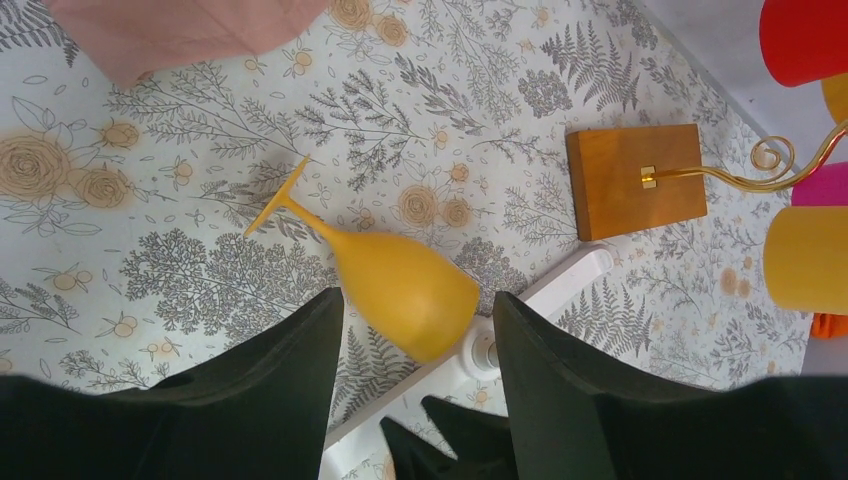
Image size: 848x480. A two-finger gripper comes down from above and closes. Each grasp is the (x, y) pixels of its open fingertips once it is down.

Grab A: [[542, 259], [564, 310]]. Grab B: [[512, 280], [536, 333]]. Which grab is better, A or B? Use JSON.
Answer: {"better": "A", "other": "slips"}

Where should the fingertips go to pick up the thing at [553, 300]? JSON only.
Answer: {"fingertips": [[559, 242], [585, 298]]}

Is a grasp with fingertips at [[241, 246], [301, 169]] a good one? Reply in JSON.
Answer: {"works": false, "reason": "off_balance"}

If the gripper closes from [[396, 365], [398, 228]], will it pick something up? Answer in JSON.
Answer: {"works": true}

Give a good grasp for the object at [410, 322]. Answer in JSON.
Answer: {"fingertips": [[334, 313], [407, 223]]}

